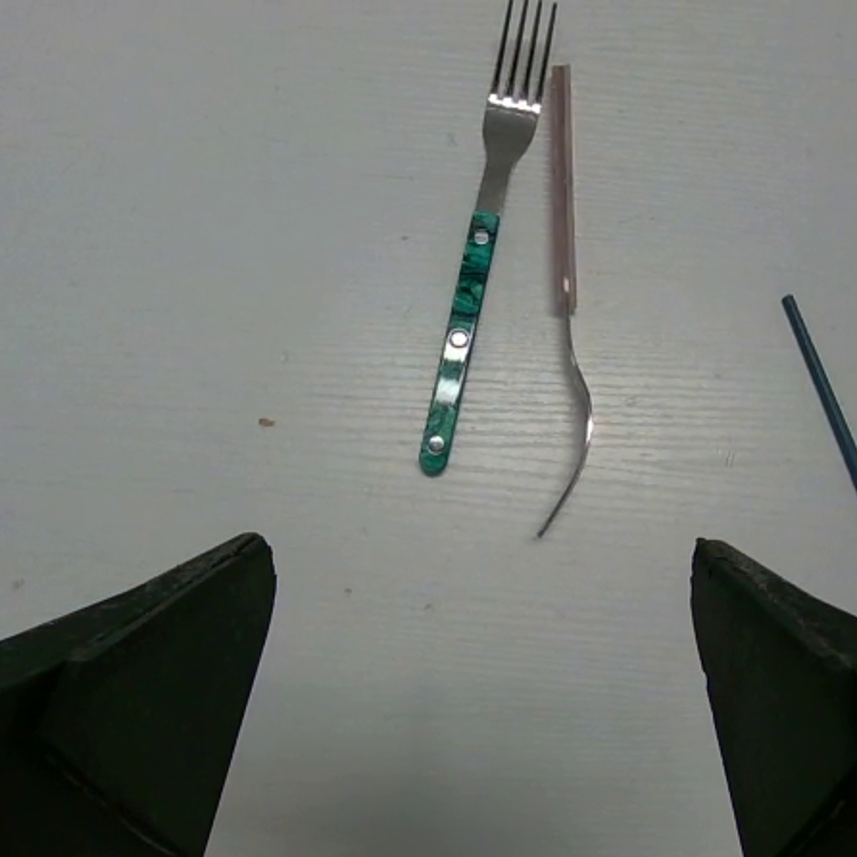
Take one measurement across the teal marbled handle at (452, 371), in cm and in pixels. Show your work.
True size ≈ 11.6 cm
Opposite edges: (430, 475), (486, 214)
Size in the image = √((486 − 430)² + (475 − 214)²) = 267 px
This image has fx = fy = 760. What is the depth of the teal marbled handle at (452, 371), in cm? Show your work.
Depth = focal length × true size ÷ size in the image = 760 × 11.6 ÷ 267 = 33.0 cm
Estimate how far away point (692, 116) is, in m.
0.348
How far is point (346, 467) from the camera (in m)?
0.320
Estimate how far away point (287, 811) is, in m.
0.300
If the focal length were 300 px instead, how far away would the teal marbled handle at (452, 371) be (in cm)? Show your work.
Depth = focal length × true size ÷ size in the image = 300 × 11.6 ÷ 267 = 13.0 cm
